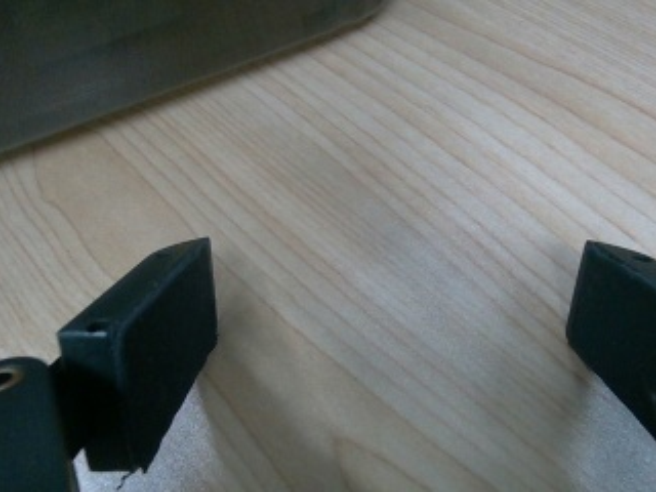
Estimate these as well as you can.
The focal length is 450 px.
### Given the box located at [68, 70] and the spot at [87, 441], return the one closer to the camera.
the spot at [87, 441]

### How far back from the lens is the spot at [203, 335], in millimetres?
85 millimetres

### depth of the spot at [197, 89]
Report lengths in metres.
0.139 metres

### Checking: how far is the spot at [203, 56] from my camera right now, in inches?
5.4 inches

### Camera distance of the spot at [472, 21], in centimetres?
14.9 centimetres

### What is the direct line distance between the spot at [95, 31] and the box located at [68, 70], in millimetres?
13 millimetres

